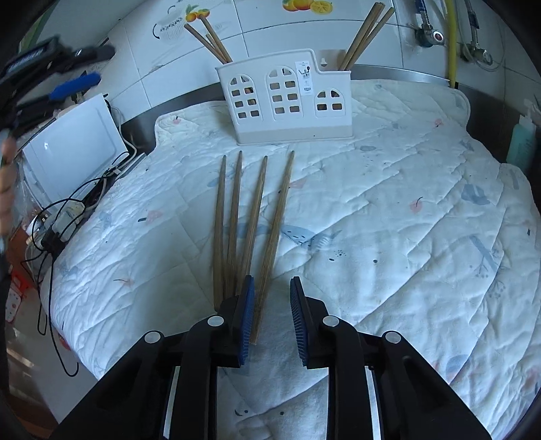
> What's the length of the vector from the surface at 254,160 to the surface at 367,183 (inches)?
6.0
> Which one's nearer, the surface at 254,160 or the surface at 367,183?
surface at 367,183
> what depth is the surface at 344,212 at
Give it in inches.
6.8
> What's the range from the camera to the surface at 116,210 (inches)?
10.8
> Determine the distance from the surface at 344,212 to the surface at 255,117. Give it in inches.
8.4
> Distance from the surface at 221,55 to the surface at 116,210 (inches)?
11.5
